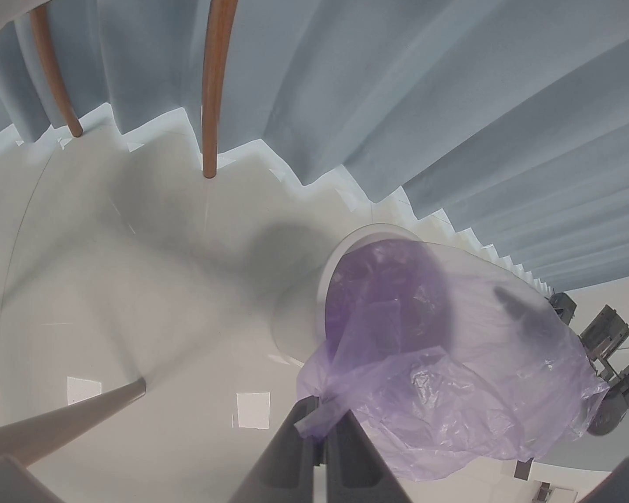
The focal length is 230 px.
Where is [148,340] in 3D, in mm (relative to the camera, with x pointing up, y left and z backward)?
(-136, 272, -298)

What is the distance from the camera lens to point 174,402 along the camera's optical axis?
0.280m

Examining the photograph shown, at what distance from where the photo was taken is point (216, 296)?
37.4 cm

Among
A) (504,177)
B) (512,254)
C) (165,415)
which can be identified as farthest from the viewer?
(512,254)

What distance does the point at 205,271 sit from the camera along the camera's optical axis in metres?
0.380

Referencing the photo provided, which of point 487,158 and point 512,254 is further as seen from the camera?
point 512,254

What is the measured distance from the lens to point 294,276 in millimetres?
452

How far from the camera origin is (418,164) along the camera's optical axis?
0.425 m

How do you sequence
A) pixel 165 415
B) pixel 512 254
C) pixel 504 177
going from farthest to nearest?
pixel 512 254, pixel 504 177, pixel 165 415

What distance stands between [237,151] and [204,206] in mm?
156

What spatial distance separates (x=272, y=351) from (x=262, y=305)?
0.282ft

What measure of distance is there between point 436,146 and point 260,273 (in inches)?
15.99

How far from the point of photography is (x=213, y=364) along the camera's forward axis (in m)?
0.331

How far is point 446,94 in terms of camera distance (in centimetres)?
29.9

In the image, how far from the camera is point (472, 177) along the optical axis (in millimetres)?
453

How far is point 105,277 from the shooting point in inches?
11.69

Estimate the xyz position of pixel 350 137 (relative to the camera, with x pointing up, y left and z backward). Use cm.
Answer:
(21.3, -6.6, -39.9)

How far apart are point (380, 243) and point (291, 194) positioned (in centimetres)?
31.4

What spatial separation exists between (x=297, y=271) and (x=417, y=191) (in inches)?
15.84

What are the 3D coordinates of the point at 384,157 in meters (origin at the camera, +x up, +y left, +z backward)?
(0.206, -0.150, -0.470)

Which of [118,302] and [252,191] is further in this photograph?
[252,191]

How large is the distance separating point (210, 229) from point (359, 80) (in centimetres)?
35.0
